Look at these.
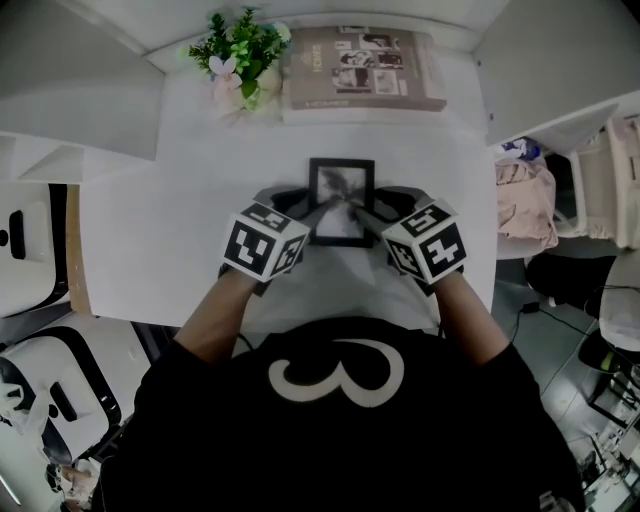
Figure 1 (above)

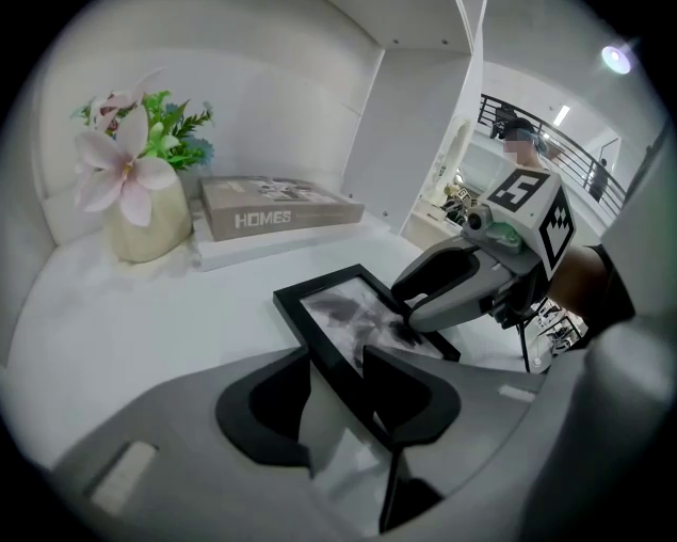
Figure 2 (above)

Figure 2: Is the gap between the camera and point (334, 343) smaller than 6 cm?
No.
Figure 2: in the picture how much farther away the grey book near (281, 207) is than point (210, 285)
6.2 cm.
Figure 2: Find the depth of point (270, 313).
13.4 cm.
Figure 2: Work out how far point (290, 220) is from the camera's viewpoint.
21.4 cm.
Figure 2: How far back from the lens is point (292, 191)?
25.2 cm.
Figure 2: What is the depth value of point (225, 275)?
14.6 cm.
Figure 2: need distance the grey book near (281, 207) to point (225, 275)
10.8 cm.
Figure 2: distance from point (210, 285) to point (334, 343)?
12.8 cm.
